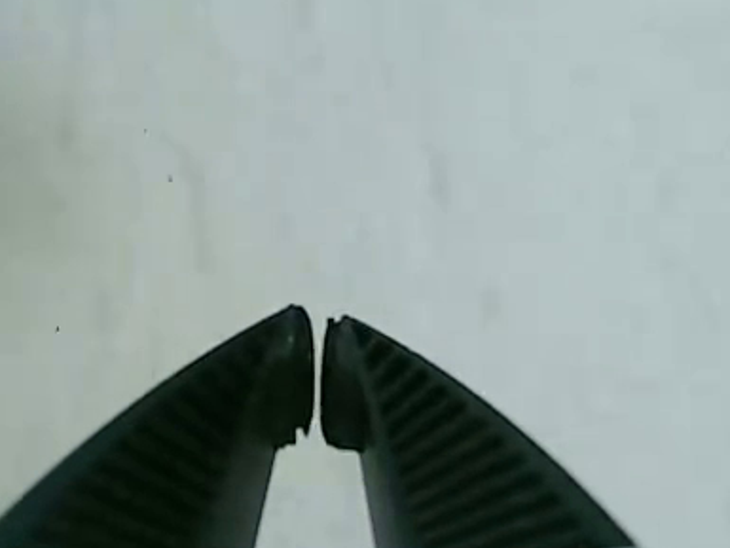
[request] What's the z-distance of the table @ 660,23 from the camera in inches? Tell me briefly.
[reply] 9.6 in or so.
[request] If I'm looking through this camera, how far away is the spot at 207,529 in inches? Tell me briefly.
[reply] Approximately 3.7 in.
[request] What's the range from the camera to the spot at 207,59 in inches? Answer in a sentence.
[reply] The depth is 9.1 in.
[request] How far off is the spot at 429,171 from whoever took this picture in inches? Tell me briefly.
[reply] 9.4 in, roughly.
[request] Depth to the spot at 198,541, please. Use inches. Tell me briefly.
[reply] Roughly 3.6 in.
